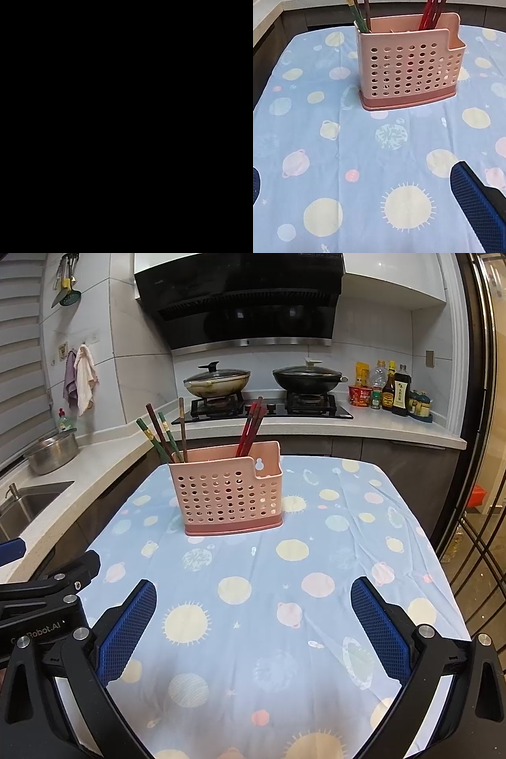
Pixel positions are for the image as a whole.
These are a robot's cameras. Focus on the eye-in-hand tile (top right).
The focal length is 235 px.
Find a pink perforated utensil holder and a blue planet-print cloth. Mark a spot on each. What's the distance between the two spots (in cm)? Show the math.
Pink perforated utensil holder: pixel (409, 70), depth ~ 34.3 cm
Blue planet-print cloth: pixel (390, 192), depth ~ 29.0 cm
Offset in the image plane ~ 16.9 cm
Depth offset = 34.3 - 29.0 = 5.3 cm
Distance = sqrt(offset in the image plane**2 + depth offset**2) = sqrt(16.9**2 + 5.3**2) = 17.7 cm
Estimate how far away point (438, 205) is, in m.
0.267
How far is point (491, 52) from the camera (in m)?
0.532
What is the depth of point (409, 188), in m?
0.292
